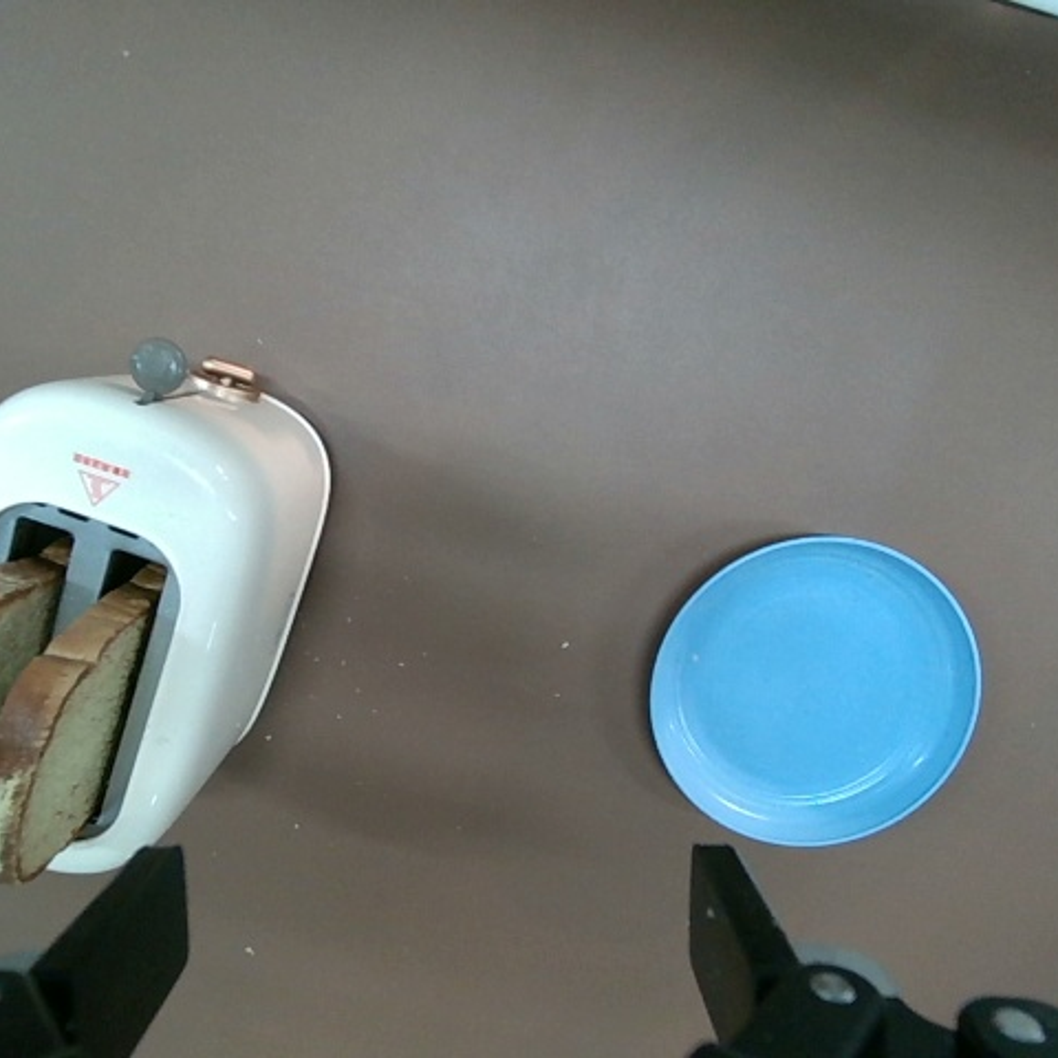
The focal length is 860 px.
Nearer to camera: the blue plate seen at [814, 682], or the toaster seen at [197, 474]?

The toaster.

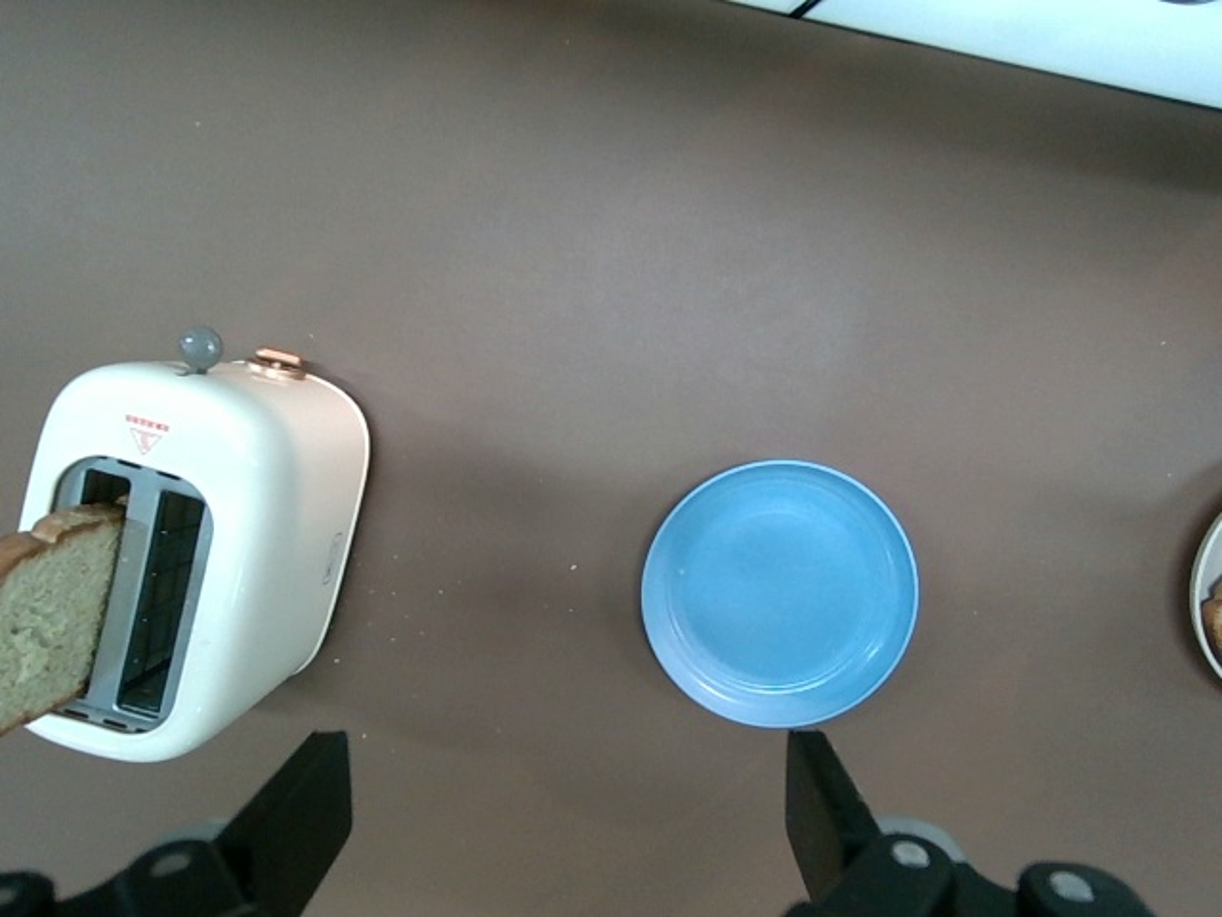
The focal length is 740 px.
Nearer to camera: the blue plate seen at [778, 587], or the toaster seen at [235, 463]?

The toaster.

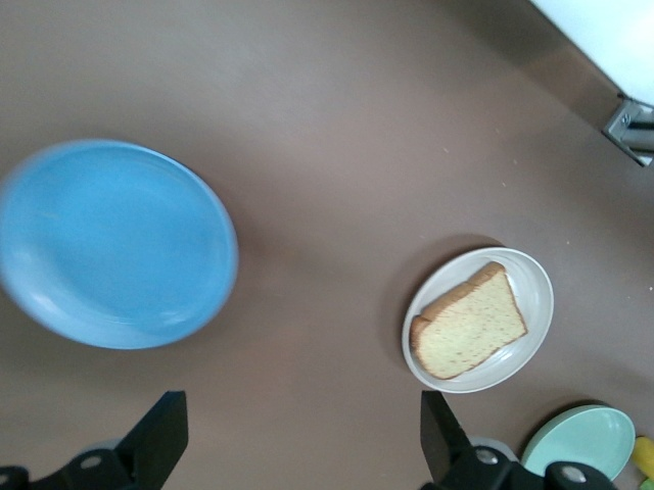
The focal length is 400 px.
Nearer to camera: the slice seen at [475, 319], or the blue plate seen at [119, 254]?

The blue plate.

